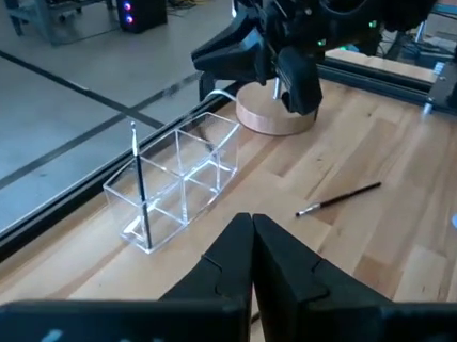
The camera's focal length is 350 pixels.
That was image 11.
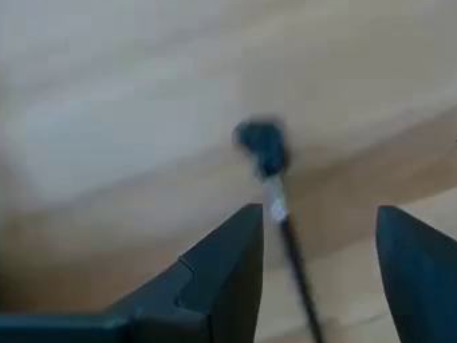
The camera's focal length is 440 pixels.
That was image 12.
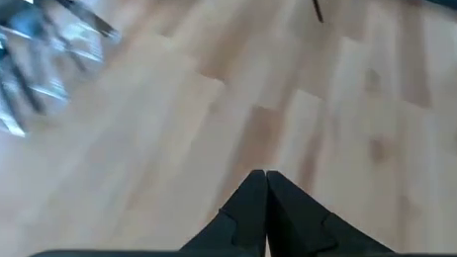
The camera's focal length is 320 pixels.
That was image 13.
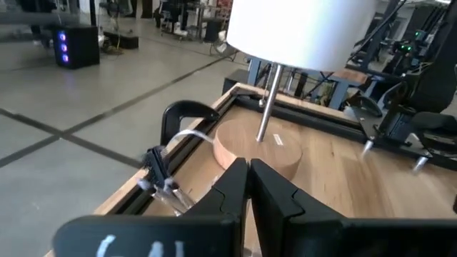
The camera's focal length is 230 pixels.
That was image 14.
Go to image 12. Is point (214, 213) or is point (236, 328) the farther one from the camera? point (214, 213)
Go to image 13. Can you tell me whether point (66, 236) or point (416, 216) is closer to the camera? point (66, 236)
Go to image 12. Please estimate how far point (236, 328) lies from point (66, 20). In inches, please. 7.7
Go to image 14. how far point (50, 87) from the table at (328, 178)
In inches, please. 109.3
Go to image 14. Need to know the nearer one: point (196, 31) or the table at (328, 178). table at (328, 178)
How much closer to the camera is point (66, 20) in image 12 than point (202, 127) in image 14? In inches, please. 7.2
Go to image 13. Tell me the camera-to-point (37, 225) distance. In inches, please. 10.6
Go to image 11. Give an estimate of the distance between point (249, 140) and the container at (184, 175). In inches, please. 5.3
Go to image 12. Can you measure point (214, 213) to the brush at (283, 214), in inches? 1.4
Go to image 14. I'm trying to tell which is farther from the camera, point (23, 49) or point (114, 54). point (114, 54)
